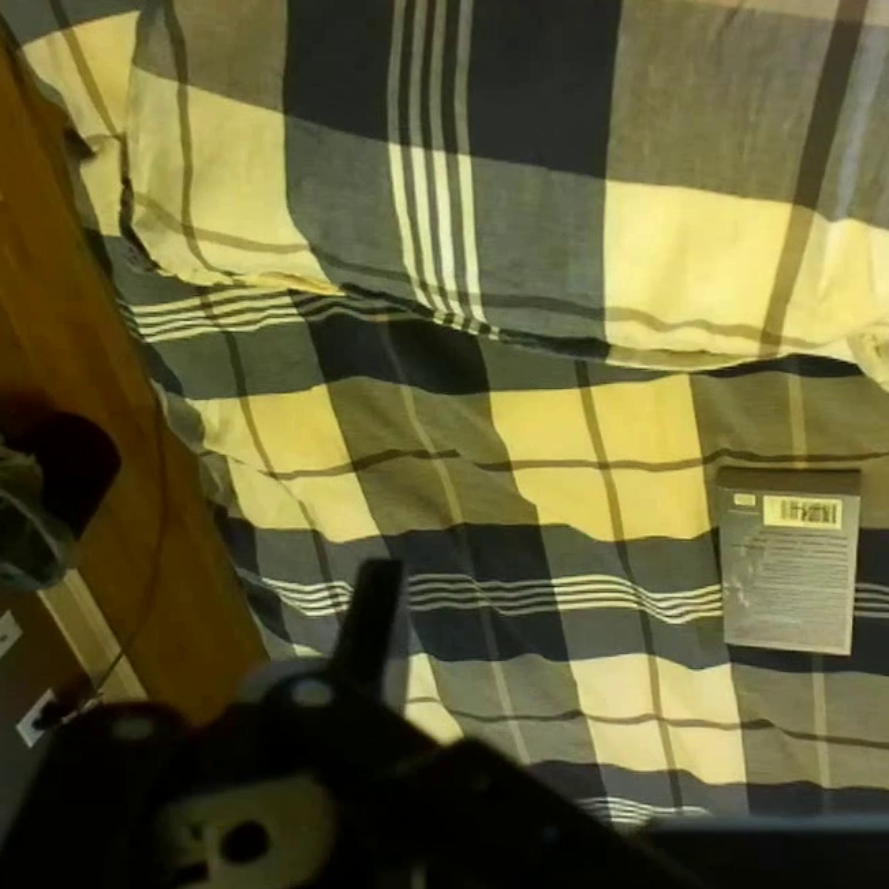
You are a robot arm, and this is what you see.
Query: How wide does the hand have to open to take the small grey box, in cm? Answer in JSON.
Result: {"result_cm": 10.7}
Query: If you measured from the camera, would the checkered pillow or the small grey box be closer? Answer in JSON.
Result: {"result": "checkered pillow"}
